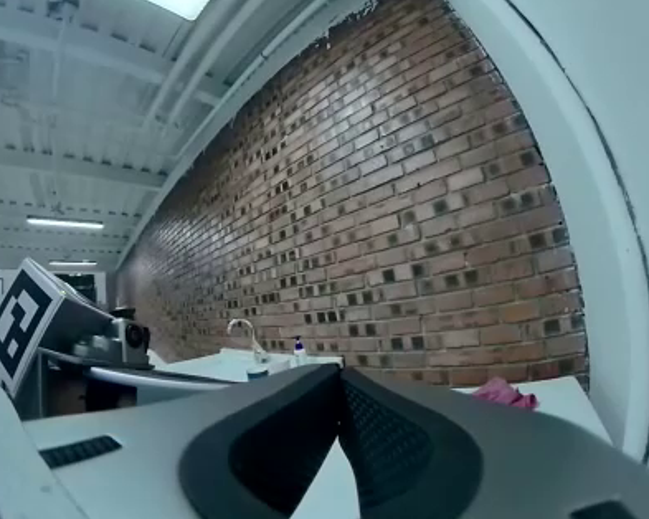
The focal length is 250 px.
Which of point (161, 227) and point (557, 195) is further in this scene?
point (161, 227)

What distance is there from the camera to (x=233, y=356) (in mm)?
1466

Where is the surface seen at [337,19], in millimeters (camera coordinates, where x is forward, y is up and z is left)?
(1064, 1357, -53)

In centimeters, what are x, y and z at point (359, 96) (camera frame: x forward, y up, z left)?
(96.2, 71.4, -14.5)

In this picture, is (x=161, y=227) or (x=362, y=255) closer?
(x=362, y=255)

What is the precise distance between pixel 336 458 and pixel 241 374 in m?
0.814

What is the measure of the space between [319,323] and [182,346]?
6.061 feet

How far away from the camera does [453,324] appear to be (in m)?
0.712

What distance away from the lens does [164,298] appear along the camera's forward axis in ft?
8.537

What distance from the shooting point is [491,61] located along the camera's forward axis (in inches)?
23.74

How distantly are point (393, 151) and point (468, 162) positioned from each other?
28.0cm

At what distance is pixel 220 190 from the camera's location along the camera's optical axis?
5.695ft

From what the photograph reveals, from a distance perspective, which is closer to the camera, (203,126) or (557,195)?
(557,195)

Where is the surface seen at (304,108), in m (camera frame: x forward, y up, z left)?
(1.183, 0.792, 0.113)

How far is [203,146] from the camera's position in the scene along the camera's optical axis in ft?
6.700

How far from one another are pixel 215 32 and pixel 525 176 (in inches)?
79.22

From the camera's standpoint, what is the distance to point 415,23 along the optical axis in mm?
775

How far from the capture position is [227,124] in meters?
1.782

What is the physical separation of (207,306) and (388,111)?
1755 mm

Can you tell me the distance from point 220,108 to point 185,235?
3.829 feet

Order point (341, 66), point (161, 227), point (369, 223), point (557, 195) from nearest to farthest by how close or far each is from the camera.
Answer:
1. point (557, 195)
2. point (369, 223)
3. point (341, 66)
4. point (161, 227)

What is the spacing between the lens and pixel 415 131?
0.799m

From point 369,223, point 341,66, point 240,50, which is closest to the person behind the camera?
point 369,223
